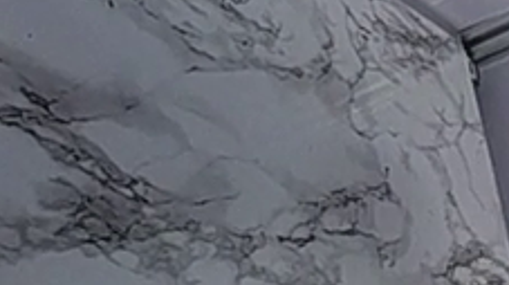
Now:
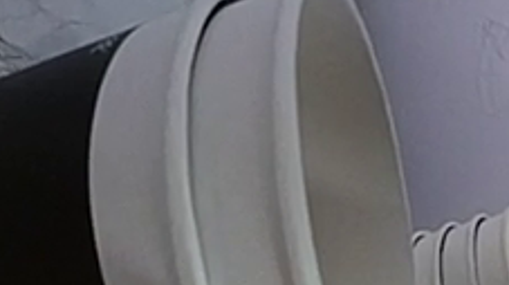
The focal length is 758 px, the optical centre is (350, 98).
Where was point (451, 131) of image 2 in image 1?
out of view
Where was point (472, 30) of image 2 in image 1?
out of view
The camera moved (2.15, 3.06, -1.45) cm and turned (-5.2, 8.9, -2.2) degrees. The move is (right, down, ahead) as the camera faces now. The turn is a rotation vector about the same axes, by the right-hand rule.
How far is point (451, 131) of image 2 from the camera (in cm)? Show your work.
Same point in image 1: out of view, so can't triangulate
Depth by eye ≈ 69.1 cm
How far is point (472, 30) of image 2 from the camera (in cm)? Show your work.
Same point in image 1: out of view, so can't triangulate
Depth by eye ≈ 70.6 cm
